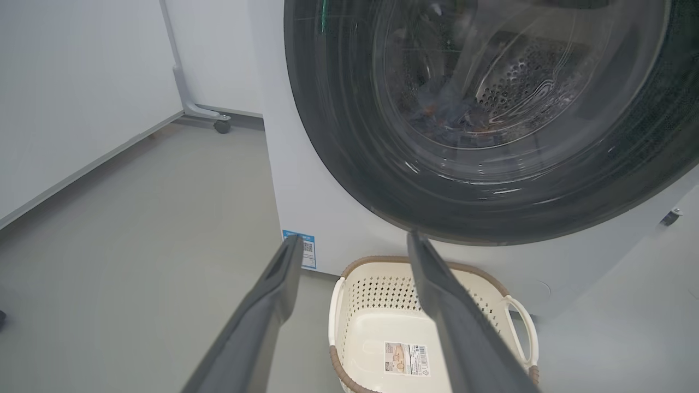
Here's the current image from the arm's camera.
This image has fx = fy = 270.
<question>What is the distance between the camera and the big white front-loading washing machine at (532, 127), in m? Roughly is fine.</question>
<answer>Around 0.36 m.</answer>
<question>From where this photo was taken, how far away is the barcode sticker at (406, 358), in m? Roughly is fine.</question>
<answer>Around 0.48 m.</answer>
